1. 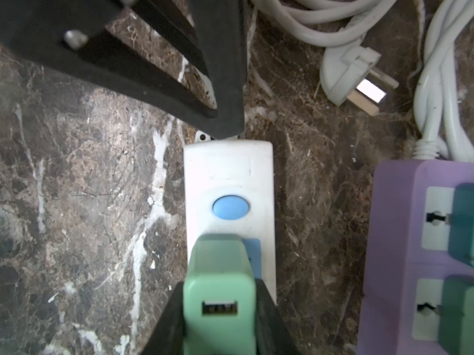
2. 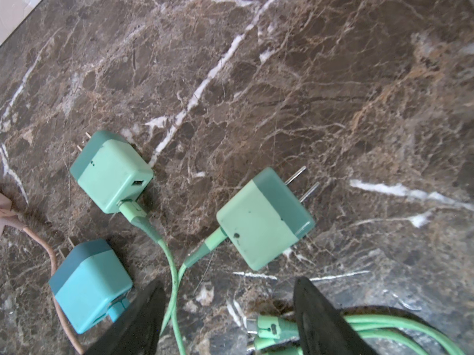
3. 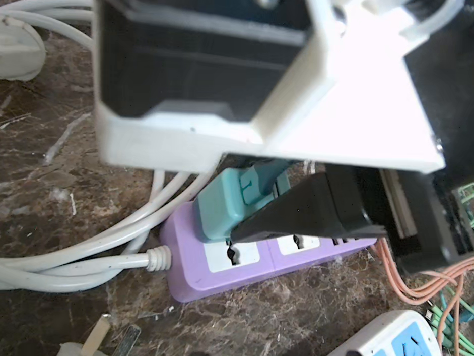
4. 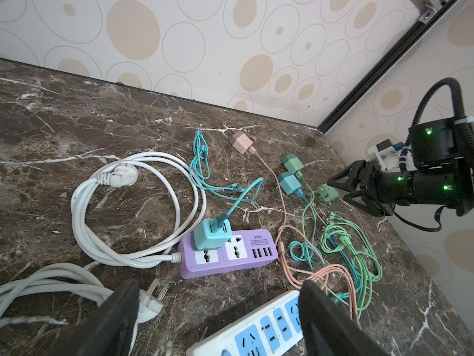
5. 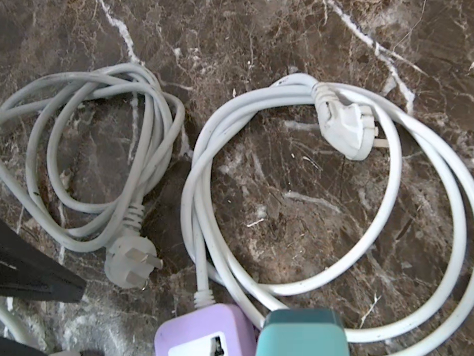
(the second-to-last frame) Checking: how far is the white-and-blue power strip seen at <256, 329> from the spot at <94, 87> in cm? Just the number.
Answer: 49.3
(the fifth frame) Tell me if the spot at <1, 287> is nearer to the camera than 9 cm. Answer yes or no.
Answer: No.
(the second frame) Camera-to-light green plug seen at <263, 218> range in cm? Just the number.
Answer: 11.4
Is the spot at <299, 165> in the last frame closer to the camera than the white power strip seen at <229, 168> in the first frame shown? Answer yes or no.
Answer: No.
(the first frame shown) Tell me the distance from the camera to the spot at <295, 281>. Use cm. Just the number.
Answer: 15.3
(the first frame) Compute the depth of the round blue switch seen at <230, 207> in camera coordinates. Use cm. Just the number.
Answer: 11.5
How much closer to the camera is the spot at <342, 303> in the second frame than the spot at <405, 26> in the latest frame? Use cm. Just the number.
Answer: 12.5
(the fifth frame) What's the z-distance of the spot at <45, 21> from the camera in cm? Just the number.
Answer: 38.5
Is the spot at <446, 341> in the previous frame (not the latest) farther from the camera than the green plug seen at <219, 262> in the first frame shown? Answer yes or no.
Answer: Yes.
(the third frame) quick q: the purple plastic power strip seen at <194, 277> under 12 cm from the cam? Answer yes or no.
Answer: No.
